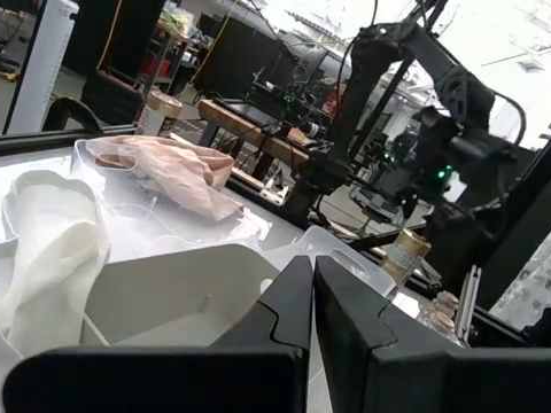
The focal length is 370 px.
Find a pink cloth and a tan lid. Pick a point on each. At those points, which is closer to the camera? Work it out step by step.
Pink cloth: pixel (188, 168), depth ≈ 56.6 cm
Tan lid: pixel (162, 102), depth ≈ 63.8 cm
Depths: 56.6 < 63.8
Answer: pink cloth
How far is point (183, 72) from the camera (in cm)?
431.0
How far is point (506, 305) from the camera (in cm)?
251.8
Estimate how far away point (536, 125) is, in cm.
395.5
